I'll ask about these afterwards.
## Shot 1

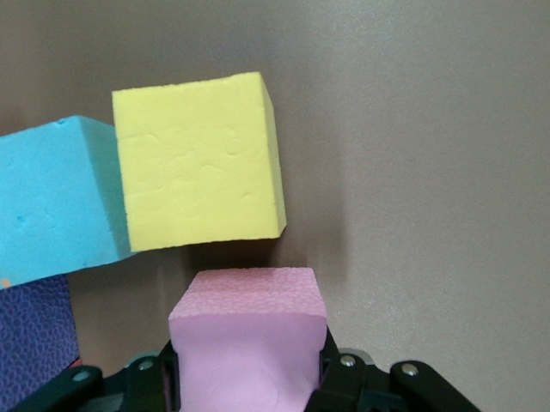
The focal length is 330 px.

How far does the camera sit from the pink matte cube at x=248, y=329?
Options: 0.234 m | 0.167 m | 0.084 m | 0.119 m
0.119 m
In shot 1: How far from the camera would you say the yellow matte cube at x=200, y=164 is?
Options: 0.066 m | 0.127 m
0.127 m
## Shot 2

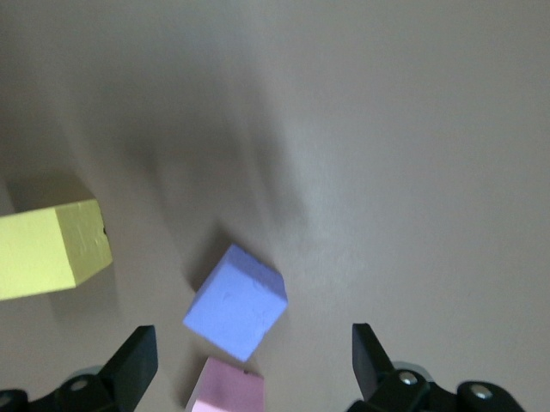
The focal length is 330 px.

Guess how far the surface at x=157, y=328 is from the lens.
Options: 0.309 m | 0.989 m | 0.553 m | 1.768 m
0.309 m
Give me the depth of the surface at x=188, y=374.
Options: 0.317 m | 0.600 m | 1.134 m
0.317 m
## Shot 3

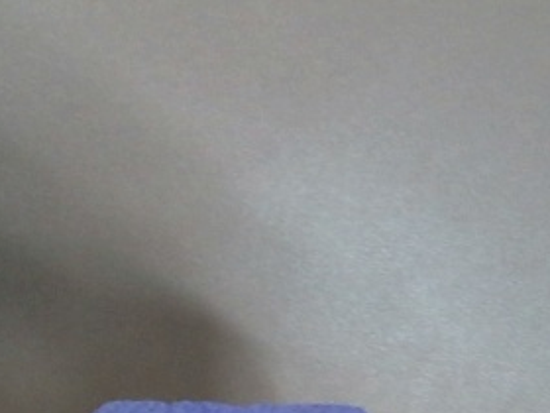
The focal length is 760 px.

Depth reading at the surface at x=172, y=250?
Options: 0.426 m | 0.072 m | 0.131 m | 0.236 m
0.236 m
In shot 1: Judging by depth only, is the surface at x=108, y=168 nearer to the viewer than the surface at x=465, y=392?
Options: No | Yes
Yes
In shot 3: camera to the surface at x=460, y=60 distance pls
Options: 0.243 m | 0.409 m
0.243 m
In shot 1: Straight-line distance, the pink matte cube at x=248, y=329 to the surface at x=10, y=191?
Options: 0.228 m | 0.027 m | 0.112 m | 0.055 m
0.112 m
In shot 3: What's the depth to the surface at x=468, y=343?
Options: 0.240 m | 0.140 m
0.240 m
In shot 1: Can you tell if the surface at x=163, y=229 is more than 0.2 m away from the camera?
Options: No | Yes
No
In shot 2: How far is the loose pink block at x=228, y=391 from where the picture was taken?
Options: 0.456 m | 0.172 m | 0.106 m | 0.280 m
0.280 m
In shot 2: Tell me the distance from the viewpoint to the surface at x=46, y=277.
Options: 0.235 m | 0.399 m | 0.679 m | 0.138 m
0.235 m
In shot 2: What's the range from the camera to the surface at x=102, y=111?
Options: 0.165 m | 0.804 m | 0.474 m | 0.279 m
0.279 m
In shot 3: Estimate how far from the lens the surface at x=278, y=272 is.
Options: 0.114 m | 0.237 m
0.237 m
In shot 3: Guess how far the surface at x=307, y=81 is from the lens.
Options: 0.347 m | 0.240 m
0.240 m
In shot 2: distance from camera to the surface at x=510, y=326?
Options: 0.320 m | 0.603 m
0.320 m
